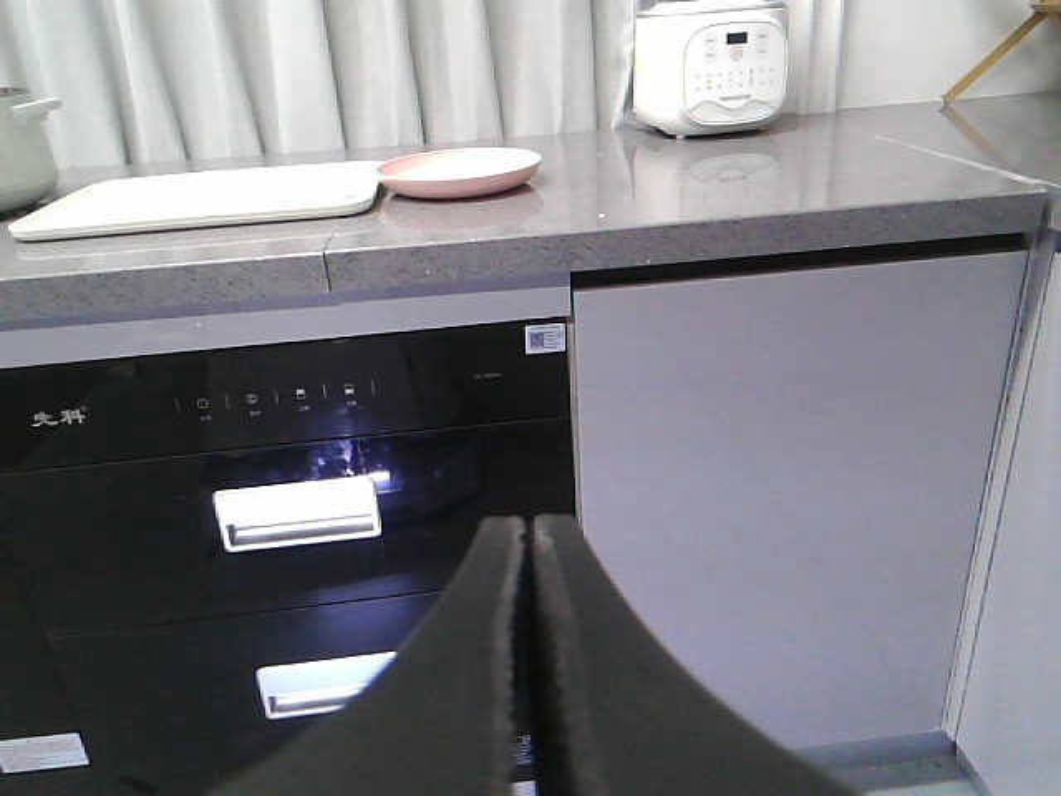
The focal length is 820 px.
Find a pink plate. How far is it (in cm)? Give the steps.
Pixel: (433, 178)
Edges: (378, 173), (534, 173)
Span in pixels = 534 - 378 = 156 px
Physical span: about 18.9 cm
Distance = focal length * physical span / span in pixels = 820 * 18.9 / 156 = 99.3 cm
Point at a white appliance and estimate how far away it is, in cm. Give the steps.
Pixel: (708, 57)
Edges: (634, 67), (786, 67)
Span in pixels = 786 - 634 = 152 px
Physical span: about 21.4 cm
Distance = focal length * physical span / span in pixels = 820 * 21.4 / 152 = 115.4 cm
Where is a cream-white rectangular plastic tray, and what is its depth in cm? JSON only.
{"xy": [186, 199], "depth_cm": 99.6}
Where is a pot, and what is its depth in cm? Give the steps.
Pixel: (27, 165)
Edges: (30, 98), (30, 203)
Span in pixels = 203 - 98 = 105 px
Physical span: about 12.0 cm
Distance = focal length * physical span / span in pixels = 820 * 12.0 / 105 = 93.7 cm
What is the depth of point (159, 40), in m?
1.262
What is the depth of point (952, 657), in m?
1.044
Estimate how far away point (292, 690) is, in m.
1.015
